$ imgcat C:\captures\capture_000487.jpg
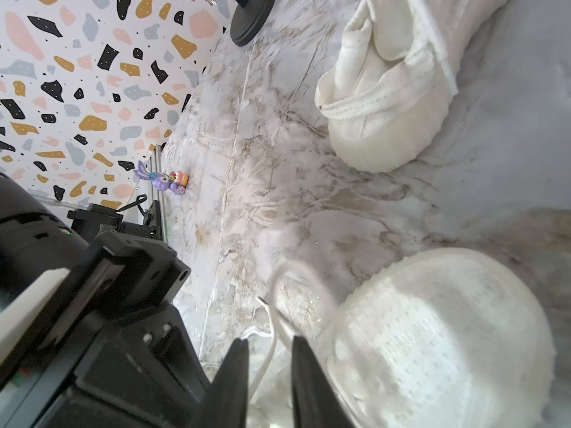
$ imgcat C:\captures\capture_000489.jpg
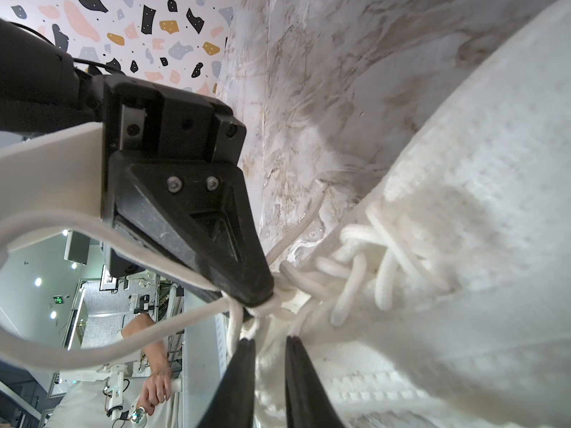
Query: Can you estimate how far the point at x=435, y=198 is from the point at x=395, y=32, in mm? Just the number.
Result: 125
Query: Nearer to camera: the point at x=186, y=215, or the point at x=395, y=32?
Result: point at x=186, y=215
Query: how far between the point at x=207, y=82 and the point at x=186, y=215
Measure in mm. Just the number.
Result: 669
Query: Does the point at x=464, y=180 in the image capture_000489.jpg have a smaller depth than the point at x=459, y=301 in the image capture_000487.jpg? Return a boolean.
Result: true
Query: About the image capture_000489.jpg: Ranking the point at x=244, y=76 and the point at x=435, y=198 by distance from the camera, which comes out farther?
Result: point at x=244, y=76
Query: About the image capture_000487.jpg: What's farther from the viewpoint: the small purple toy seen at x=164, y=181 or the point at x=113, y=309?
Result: small purple toy seen at x=164, y=181
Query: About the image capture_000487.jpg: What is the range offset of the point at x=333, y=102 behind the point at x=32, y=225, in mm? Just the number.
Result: 46
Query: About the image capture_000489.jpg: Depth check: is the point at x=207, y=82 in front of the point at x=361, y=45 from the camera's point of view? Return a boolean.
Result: false
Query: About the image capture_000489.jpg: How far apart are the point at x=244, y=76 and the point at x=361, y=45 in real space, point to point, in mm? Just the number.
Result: 279
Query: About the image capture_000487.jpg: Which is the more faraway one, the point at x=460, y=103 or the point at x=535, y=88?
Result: point at x=460, y=103
